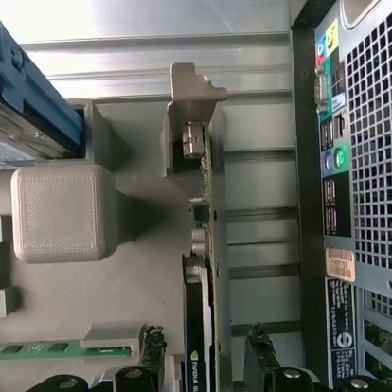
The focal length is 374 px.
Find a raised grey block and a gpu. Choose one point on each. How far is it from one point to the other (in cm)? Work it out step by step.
Raised grey block: at (62, 212), depth ~ 10.9 cm
Gpu: at (201, 285), depth ~ 17.6 cm
Offset across the image ~ 5.3 cm
Depth offset = 17.6 - 10.9 = 6.7 cm
Total distance = sqrt(offset across the image**2 + depth offset**2) = sqrt(5.3**2 + 6.7**2) = 8.5 cm
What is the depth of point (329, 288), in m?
0.24
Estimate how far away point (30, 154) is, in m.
0.20
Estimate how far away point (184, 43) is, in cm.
25.2
